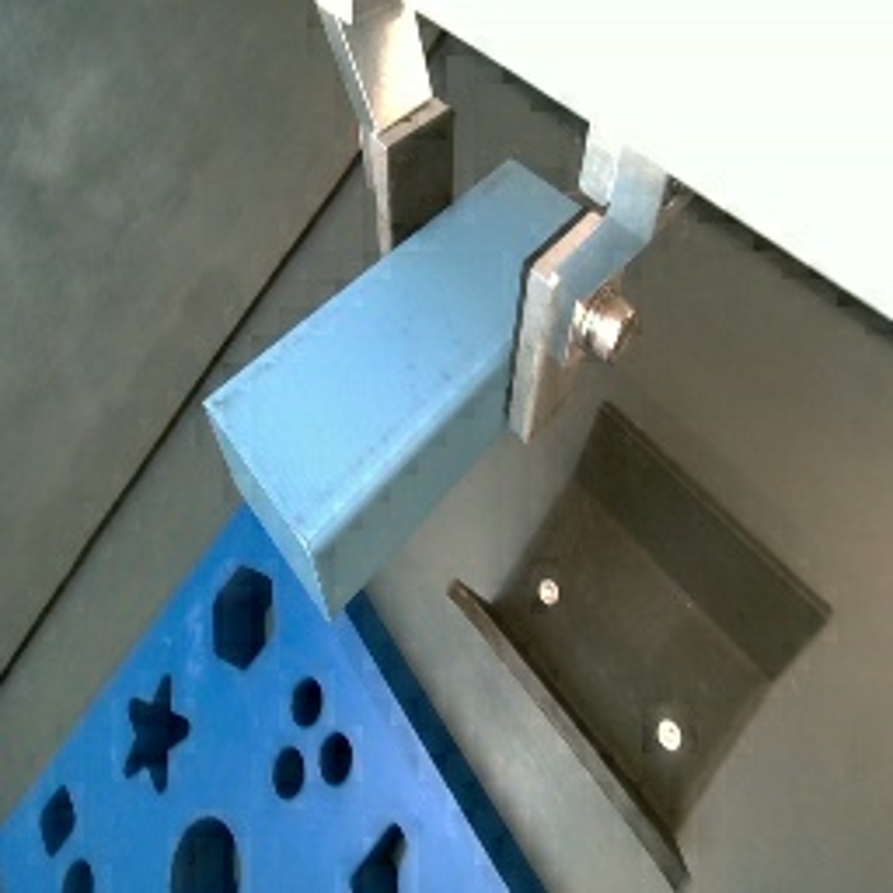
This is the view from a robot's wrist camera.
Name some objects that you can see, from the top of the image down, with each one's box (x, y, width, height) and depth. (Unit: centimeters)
1. black metal bracket: [450, 405, 380, 481], 27.7 cm
2. blue shape sorter board: [0, 509, 544, 384], 28.2 cm

